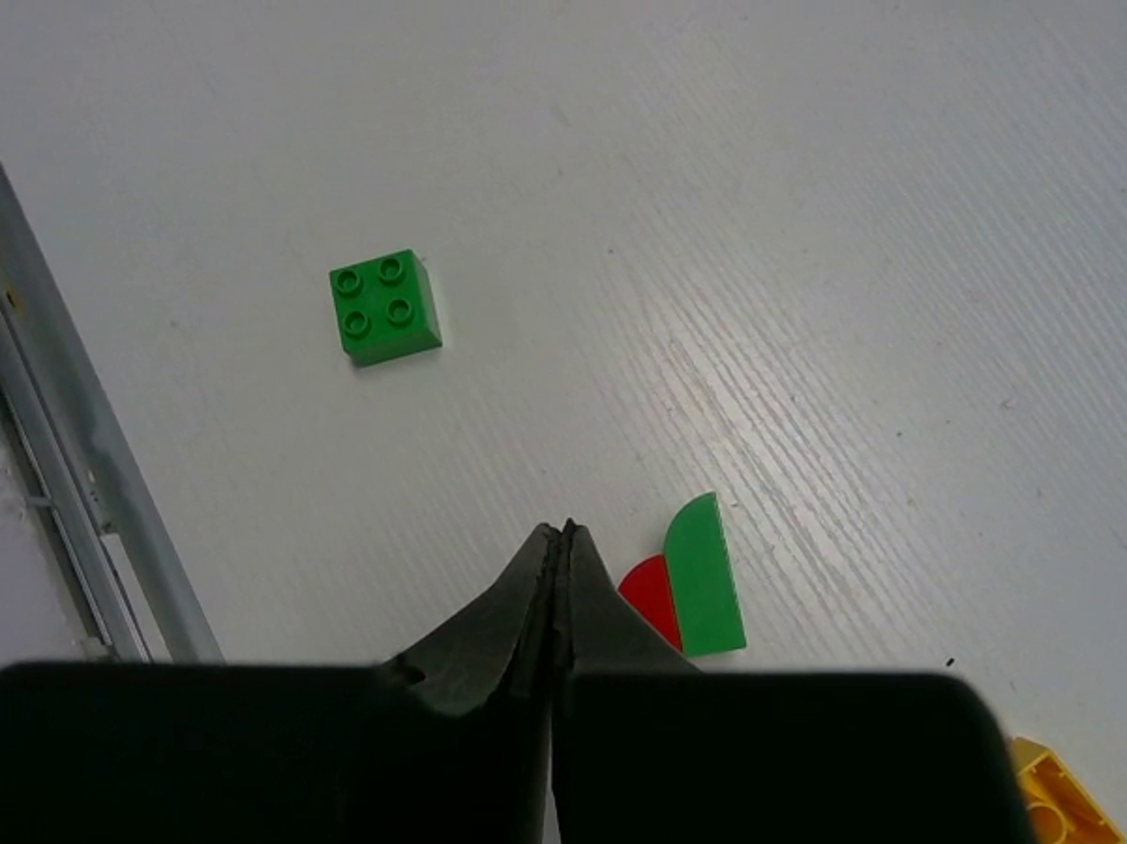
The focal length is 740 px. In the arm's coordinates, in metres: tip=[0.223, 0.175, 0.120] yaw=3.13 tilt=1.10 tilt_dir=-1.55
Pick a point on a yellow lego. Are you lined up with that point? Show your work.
Yellow lego: pixel (1077, 835)
Spot straight below the gripper: (597, 575)
Error right in the picture ≈ 0.141 m
Error up in the picture ≈ -0.076 m
Picture right, in the arm's axes = (cos(yaw), sin(yaw)) = (cos(3.13), sin(3.13)) = (-1.000, 0.012)
Picture up, in the arm's axes = (-sin(yaw), cos(yaw)) = (-0.012, -1.000)
Move = error right * picture right + error up * picture up = 0.141 * (-1.000, 0.012) + (-0.076) * (-0.012, -1.000) = (-0.140, 0.078) m
Target = tip + move = (0.223, 0.175) + (-0.140, 0.078) = (0.083, 0.253) m
Length of the move = sqrt((-0.140)^2 + 0.078^2) = 0.160 m
Lined up (within 0.02 m)? 0.160 >= 0.02, so no
